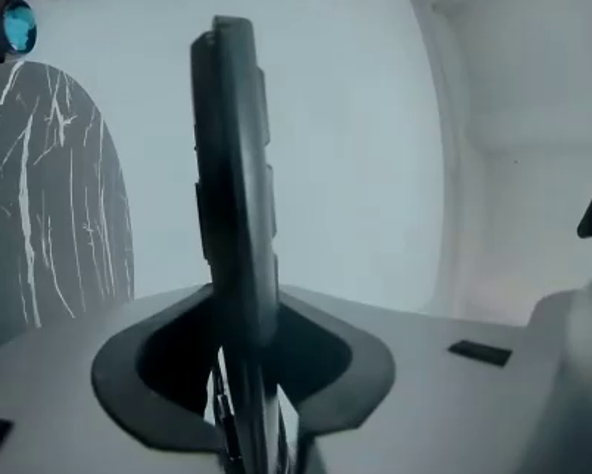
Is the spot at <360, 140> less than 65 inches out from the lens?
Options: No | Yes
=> Yes
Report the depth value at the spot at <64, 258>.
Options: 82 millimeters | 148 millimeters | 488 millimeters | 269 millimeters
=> 269 millimeters
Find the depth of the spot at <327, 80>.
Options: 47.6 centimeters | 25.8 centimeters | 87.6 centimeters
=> 87.6 centimeters
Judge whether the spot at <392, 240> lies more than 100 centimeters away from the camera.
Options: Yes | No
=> Yes
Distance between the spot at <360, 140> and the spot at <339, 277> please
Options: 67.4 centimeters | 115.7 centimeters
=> 67.4 centimeters
